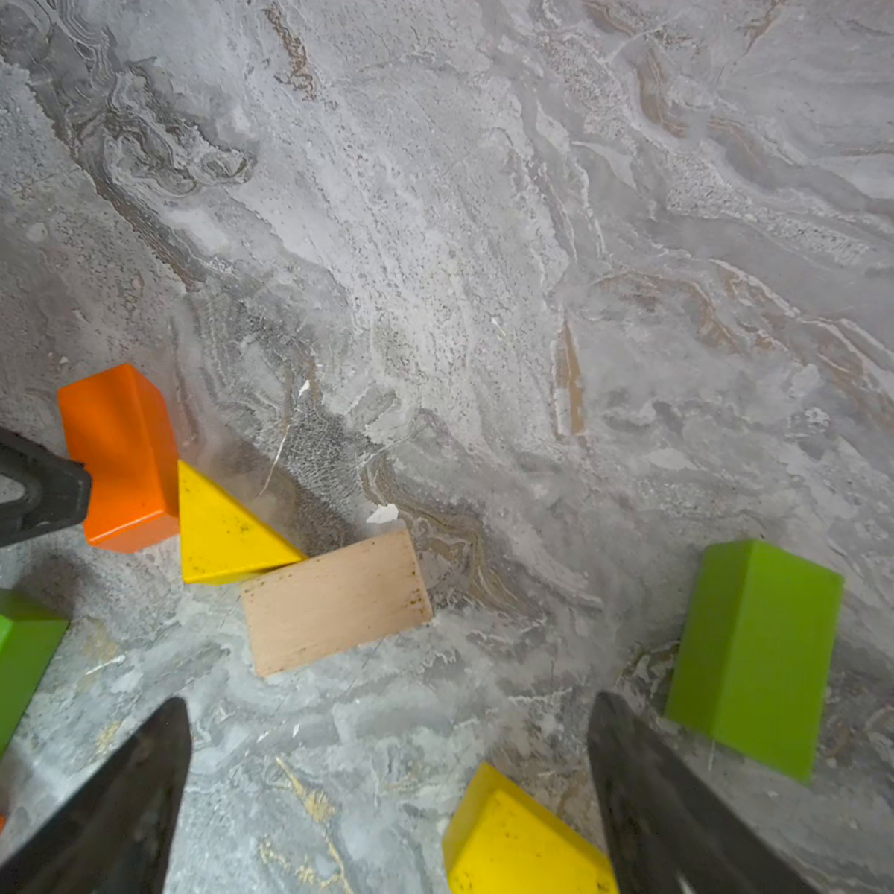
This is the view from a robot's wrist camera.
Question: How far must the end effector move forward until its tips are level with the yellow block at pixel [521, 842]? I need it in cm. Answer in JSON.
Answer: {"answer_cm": 1.8}

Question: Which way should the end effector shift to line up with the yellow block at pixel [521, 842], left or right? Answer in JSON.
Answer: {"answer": "right"}

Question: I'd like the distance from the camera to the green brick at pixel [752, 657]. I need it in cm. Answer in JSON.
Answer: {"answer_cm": 15.4}

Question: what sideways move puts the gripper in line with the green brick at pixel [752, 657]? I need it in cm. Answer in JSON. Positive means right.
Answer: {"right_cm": 11.0}

